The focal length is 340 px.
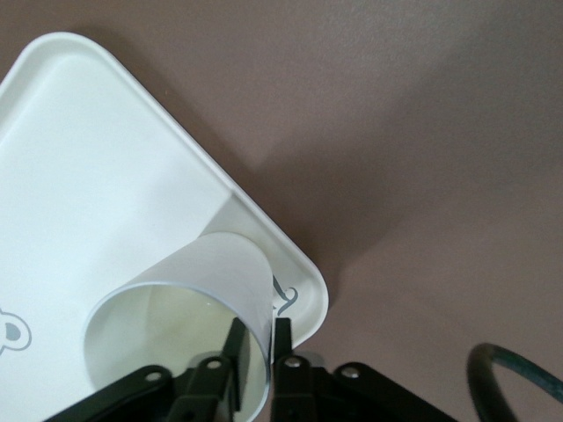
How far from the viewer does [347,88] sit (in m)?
0.177

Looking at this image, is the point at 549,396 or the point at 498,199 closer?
the point at 498,199

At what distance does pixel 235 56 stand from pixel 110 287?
16.7cm

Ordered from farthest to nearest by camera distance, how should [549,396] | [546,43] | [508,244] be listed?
1. [549,396]
2. [508,244]
3. [546,43]

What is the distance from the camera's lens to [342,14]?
0.550 ft

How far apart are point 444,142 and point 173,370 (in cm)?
18.3

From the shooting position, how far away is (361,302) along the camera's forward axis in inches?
8.39

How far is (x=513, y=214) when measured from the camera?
0.187m

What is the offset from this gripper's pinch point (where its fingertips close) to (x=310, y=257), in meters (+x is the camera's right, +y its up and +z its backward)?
(0.027, 0.033, -0.043)

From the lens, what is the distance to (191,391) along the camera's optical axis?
98 millimetres

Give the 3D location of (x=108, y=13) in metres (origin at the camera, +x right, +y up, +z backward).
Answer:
(-0.092, 0.105, -0.178)

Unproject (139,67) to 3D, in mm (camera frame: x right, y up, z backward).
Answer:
(-79, 79, -184)

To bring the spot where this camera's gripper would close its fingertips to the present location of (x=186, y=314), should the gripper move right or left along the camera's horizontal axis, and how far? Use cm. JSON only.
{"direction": "left", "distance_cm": 4.6}

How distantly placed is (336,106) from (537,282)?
0.156 meters

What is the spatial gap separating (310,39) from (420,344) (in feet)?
0.635

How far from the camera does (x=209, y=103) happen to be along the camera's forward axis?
187mm

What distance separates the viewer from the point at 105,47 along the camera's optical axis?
183 mm

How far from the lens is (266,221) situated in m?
0.194

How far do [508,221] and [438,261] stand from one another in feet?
0.143

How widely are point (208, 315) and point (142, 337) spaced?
0.151 ft

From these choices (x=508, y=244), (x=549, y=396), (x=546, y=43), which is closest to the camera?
(x=546, y=43)

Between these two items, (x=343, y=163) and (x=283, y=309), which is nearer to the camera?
(x=343, y=163)

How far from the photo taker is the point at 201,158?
19.1 cm

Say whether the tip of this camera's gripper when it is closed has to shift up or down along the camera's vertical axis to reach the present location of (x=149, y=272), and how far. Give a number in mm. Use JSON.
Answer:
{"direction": "up", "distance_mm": 35}

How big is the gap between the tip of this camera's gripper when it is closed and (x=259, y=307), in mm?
25

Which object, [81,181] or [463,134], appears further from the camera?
[81,181]

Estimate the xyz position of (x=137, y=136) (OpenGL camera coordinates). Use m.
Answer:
(-0.083, 0.043, -0.192)
